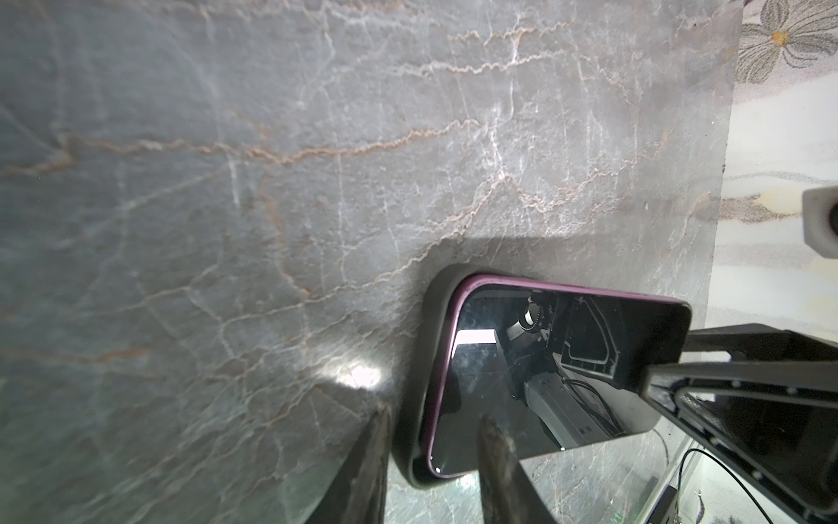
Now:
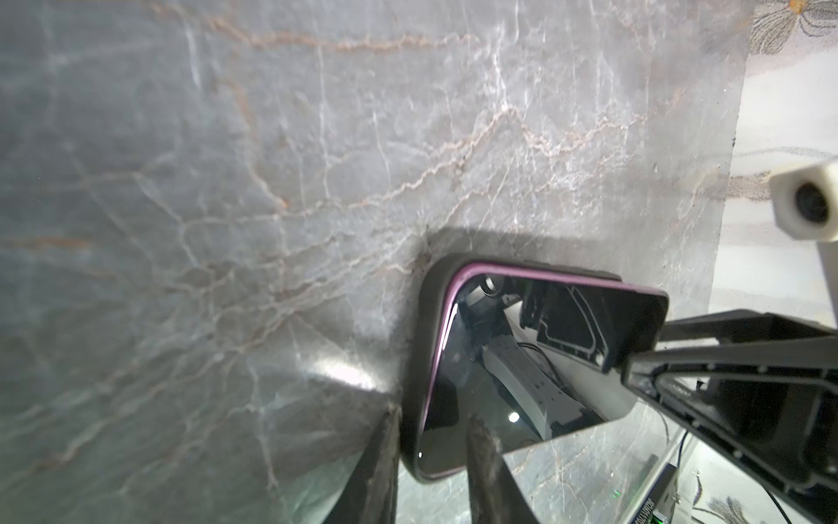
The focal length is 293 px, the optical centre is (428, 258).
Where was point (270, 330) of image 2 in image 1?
[293, 405]
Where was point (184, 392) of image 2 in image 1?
[219, 469]
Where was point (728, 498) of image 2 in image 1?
[730, 518]
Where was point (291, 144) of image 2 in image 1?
[313, 241]
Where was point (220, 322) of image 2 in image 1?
[251, 403]
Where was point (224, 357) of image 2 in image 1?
[253, 433]
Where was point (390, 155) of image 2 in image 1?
[399, 236]
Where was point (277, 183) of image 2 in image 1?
[301, 275]
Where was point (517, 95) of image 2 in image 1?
[513, 163]
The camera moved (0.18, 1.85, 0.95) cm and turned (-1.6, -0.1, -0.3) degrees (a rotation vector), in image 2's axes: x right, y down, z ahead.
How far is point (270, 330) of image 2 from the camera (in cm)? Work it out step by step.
Same point in image 1: (293, 405)
Lens distortion: small, but non-square pixels can throw off triangulation
Estimated depth ≈ 7.2 cm
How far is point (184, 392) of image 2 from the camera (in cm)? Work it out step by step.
Same point in image 1: (219, 469)
Lens distortion: small, but non-square pixels can throw off triangulation
Estimated depth ≈ 6.3 cm
